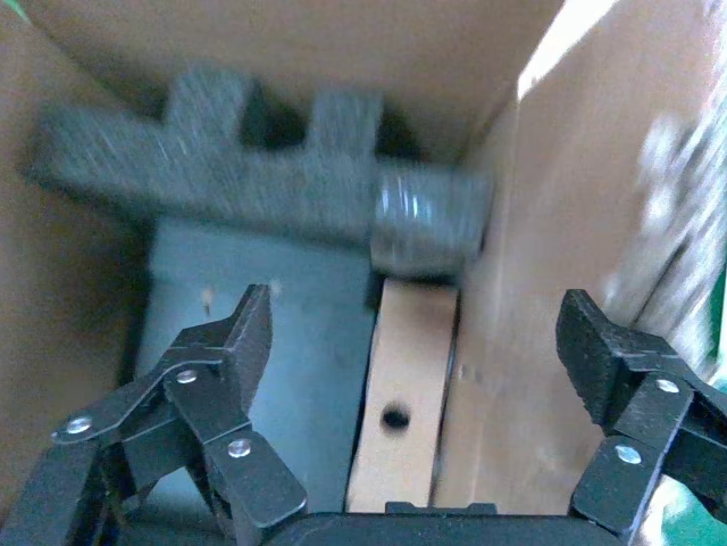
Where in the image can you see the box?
(408, 393)

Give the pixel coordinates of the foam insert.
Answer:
(243,172)

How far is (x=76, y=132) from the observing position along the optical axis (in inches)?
11.14

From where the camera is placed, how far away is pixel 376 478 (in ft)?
1.11

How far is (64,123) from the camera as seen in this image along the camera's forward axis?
11.20 inches

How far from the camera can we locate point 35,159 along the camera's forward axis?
283mm

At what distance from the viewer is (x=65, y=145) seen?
282mm

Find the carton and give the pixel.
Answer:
(5, 228)

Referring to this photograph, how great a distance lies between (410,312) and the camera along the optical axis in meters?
0.34

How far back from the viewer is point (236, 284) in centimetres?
35.6
